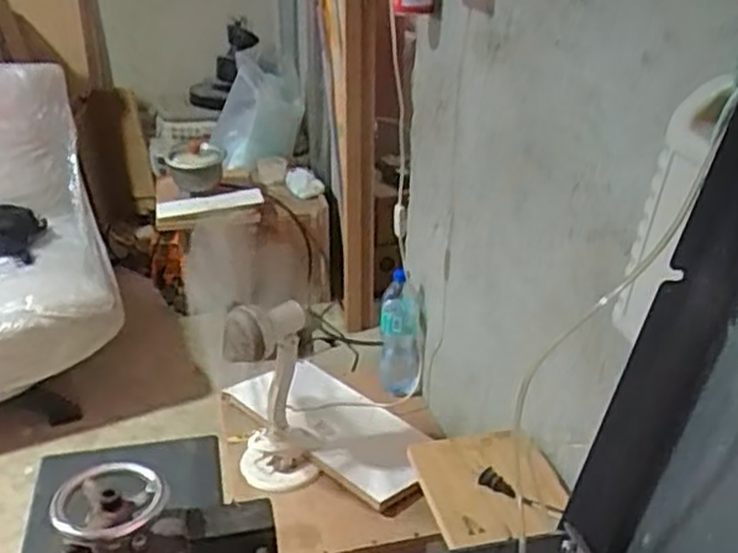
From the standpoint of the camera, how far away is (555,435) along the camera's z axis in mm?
1038

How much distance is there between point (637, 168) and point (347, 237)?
1998mm

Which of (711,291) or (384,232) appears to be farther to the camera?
(384,232)

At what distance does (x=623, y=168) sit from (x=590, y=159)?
0.198 ft

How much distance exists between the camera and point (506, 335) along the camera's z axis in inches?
47.36

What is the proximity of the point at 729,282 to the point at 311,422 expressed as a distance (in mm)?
1096

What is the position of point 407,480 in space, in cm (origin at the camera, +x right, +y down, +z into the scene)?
(6.3, 33.2, 127.8)

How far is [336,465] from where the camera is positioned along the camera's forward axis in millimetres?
1410

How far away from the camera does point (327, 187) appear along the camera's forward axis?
109.54 inches

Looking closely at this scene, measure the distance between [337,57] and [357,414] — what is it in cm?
120.8

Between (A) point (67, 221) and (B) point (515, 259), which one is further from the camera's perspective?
(A) point (67, 221)

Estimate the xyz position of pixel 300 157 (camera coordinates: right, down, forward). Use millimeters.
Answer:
(-248, -431, 2850)

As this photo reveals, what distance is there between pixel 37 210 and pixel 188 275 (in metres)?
0.627

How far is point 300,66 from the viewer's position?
2627mm

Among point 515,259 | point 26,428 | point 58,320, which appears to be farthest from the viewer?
point 26,428

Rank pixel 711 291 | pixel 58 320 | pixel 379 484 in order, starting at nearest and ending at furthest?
pixel 711 291, pixel 379 484, pixel 58 320

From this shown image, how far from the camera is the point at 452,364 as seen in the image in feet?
4.559

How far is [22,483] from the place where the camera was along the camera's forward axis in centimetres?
196.6

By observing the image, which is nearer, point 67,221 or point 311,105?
point 67,221

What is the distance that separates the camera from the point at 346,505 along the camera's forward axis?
51.98 inches

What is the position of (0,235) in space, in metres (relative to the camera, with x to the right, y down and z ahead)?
(-1.010, -0.113, 2.159)

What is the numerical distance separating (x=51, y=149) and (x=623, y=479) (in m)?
2.133

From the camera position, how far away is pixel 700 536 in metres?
0.486
